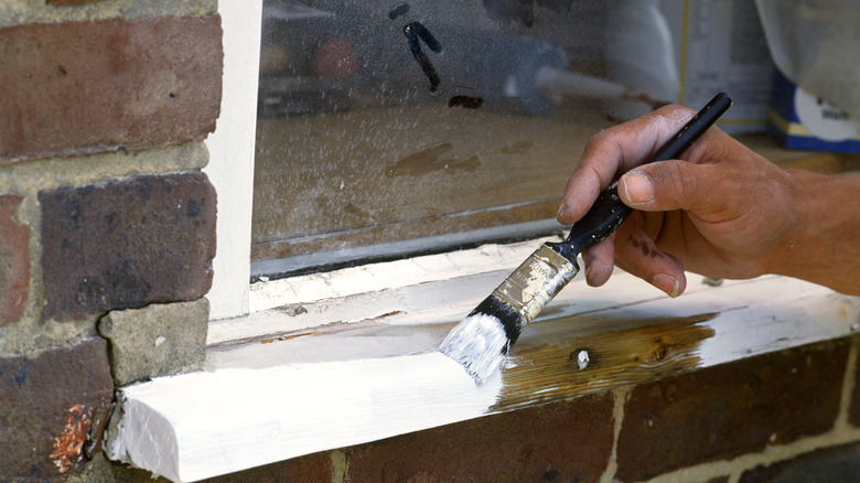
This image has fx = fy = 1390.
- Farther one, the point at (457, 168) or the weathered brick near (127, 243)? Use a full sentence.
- Of the pair the point at (457, 168) and the weathered brick near (127, 243), the one farther out is the point at (457, 168).
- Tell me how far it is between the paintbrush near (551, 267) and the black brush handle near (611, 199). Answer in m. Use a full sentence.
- The Euclidean distance from the paintbrush near (551, 267) to the black brush handle near (611, 199) measures 0.06 meters.
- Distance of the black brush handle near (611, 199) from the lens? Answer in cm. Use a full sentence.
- The black brush handle near (611, 199) sits 79 centimeters from the camera.
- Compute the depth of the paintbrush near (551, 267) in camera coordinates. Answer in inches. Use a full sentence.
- In camera coordinates, the paintbrush near (551, 267) has a depth of 30 inches.
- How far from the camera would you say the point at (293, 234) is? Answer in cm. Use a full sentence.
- The camera sees the point at (293, 234) at a depth of 82 centimeters.
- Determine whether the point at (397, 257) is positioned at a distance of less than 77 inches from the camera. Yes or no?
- Yes.
